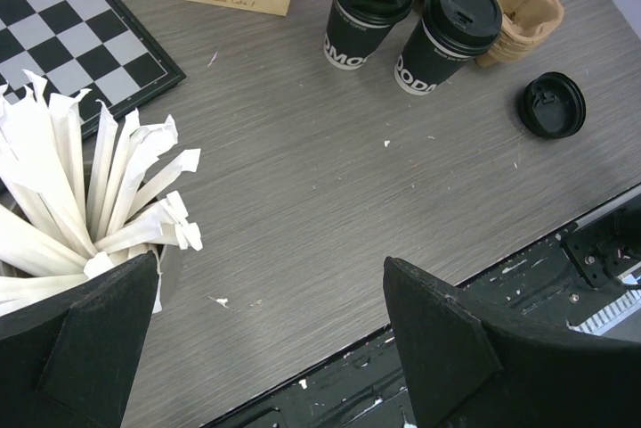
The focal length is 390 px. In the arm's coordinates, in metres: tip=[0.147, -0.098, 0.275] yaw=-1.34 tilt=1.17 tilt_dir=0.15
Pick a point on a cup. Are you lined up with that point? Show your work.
Cup: pixel (458, 28)
Going straight down, the gripper lands at: (228, 306)
Gap right in the image ≈ 0.222 m
Gap up in the image ≈ 0.276 m
Image right, in the arm's axes = (cos(yaw), sin(yaw)) = (cos(-1.34), sin(-1.34)) = (0.229, -0.973)
Image up, in the arm's axes = (-sin(yaw), cos(yaw)) = (0.973, 0.229)
Move = gap right × image right + gap up × image up = 0.222 × (0.229, -0.973) + 0.276 × (0.973, 0.229) = (0.319, -0.153) m
New position = tip + move = (0.147, -0.098) + (0.319, -0.153) = (0.466, -0.251) m
Distance to move = √(0.319² + (-0.153)²) = 0.354 m
Lined up (within 0.02 m)? 0.354 ≥ 0.02, so no
